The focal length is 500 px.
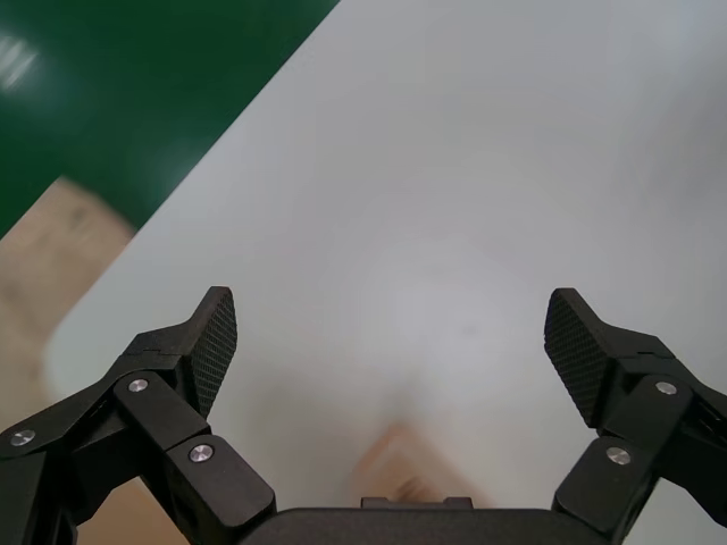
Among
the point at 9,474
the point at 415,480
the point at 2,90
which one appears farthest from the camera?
the point at 2,90

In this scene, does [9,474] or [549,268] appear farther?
[549,268]

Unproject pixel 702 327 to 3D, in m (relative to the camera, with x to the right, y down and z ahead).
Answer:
(0.308, 0.050, 0.446)

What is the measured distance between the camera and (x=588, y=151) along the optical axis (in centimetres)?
46.1

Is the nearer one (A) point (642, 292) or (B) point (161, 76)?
(A) point (642, 292)

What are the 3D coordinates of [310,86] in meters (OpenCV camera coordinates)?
(-0.049, -0.172, 0.459)

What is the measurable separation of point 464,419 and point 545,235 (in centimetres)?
18.1

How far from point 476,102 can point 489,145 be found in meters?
0.043

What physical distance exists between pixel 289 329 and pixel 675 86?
16.96 inches

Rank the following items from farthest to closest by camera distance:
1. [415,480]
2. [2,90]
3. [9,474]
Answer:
1. [2,90]
2. [415,480]
3. [9,474]

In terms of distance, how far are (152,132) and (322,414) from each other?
2.941 ft

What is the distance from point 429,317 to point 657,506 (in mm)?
257

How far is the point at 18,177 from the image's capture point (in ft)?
3.414

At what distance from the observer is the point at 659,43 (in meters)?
0.476

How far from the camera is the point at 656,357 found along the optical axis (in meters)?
0.121

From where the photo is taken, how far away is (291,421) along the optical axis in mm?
423

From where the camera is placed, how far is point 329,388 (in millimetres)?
428

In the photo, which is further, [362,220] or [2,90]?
[2,90]

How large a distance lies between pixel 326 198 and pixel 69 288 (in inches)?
27.73

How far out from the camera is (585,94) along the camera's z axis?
0.467m

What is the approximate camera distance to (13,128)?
105.5 centimetres

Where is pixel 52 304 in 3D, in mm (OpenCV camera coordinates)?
(-578, 60, 912)

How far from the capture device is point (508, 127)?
46.0 cm
